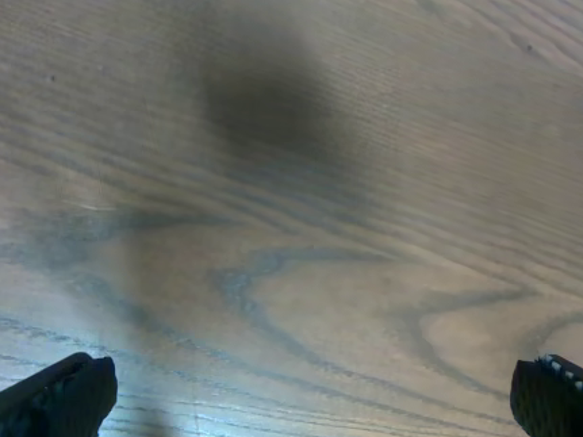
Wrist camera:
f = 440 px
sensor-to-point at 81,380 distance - 3.6 in
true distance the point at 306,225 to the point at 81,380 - 7.1 in
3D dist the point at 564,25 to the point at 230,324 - 13.7 in
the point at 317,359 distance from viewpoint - 9.9 in
